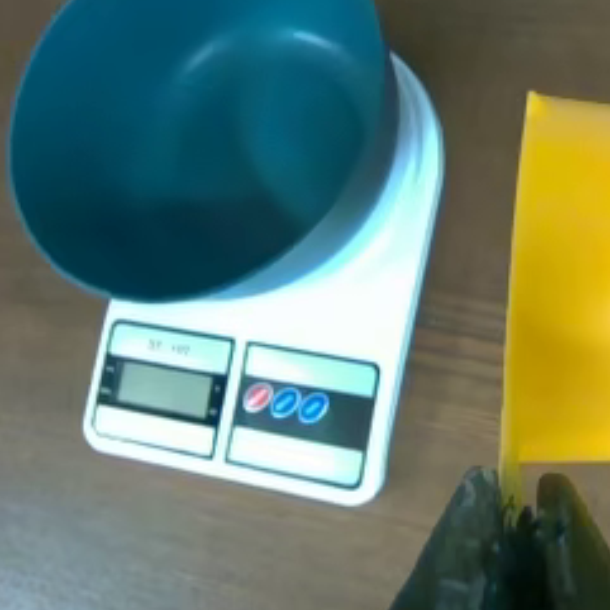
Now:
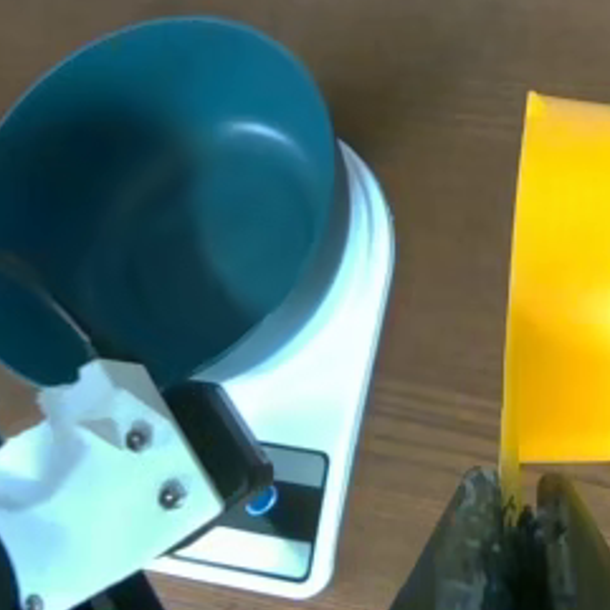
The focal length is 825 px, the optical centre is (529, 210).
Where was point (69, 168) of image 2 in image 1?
[118, 75]
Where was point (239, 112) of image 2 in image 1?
[287, 19]
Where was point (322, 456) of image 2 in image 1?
[373, 367]
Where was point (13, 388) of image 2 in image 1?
[72, 296]
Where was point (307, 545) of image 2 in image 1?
[359, 453]
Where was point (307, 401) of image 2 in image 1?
[357, 311]
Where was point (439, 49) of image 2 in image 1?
out of view
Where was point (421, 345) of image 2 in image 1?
[471, 258]
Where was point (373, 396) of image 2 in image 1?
[423, 307]
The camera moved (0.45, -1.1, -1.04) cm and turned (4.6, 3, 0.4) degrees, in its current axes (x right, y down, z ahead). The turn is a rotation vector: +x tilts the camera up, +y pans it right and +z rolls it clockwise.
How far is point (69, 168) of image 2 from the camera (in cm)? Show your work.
Same point in image 1: (118, 75)
Lens distortion: small
Without the rotation = (118, 75) rotated by (-4.6, -3, -0.4) degrees = (66, 143)
Parallax in y = 143 - 168 = -25 px
Pixels from centre = 143 - 210 = -67 px
Depth = (focal length * move down - pixels from centre * move ahead) / parallax = (825 * (-1.1) - (-67) * (-1.04)) / (-25) = (-907.5 - 69.68) / (-25) = -977.18 / (-25) = 39.1 cm
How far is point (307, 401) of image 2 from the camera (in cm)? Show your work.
Same point in image 1: (357, 311)
Lens distortion: small
Without the rotation = (357, 311) rotated by (-4.6, -3, -0.4) degrees = (310, 382)
Parallax in y = 382 - 401 = -19 px
Pixels from centre = 382 - 210 = 172 px
Depth = (focal length * move down - pixels from centre * move ahead) / parallax = (825 * (-1.1) - 172 * (-1.04)) / (-19) = (-907.5 - (-178.88)) / (-19) = -728.62 / (-19) = 38.3 cm
